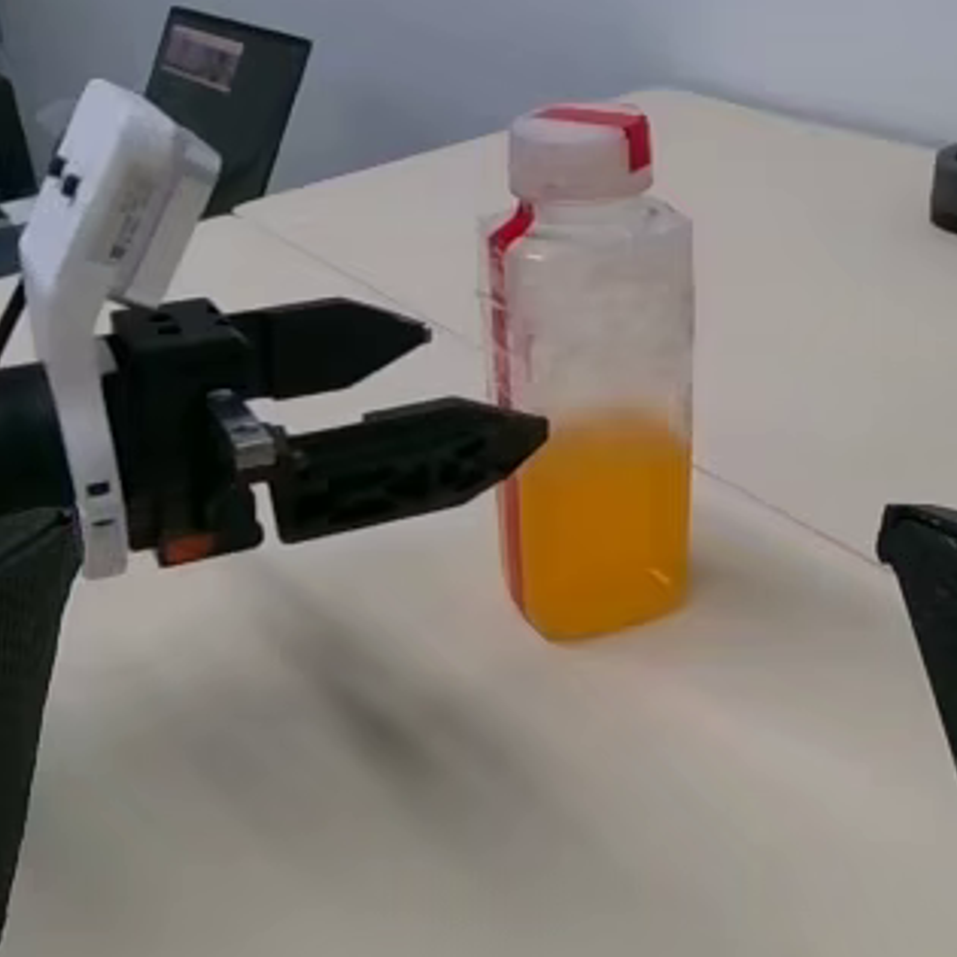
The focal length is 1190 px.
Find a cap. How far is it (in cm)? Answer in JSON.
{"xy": [575, 156], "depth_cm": 32.2}
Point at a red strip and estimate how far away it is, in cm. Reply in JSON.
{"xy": [514, 226], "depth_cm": 33.5}
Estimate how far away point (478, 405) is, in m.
0.292
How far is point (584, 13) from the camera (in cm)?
89.5
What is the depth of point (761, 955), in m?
0.275
